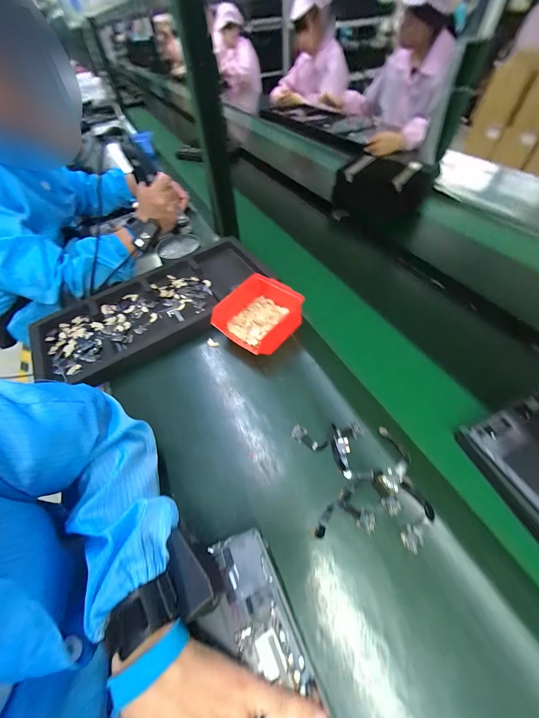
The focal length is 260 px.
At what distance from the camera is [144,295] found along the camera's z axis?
1.910ft

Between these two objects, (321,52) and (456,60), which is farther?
(321,52)

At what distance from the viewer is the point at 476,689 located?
0.770ft

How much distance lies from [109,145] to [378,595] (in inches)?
74.07

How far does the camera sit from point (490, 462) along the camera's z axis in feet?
1.065

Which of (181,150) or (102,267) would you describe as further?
(181,150)

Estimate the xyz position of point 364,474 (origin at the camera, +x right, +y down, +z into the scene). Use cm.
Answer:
(12.5, 15.2, 33.9)

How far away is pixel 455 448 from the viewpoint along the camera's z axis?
1.167ft

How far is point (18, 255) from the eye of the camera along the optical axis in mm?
494

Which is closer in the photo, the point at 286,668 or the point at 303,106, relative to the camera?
the point at 286,668

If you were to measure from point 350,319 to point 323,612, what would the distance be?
41.9 centimetres

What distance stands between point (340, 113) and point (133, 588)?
1857 millimetres

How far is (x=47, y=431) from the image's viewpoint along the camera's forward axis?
9.20 inches

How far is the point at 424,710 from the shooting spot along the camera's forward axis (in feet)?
0.754

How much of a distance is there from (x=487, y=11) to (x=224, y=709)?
112.5 centimetres

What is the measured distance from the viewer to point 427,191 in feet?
2.468

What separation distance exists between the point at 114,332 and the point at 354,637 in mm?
573

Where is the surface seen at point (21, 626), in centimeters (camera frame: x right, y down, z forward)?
(-14.8, 16.0, 15.4)

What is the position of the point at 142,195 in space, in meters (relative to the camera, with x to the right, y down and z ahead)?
(-0.274, -0.353, 0.557)

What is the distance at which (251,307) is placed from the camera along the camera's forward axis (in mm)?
512

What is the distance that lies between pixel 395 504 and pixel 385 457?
0.054 meters

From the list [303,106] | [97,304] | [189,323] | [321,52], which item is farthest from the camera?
[303,106]

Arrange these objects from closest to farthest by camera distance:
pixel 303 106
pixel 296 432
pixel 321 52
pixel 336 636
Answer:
pixel 336 636 < pixel 296 432 < pixel 321 52 < pixel 303 106
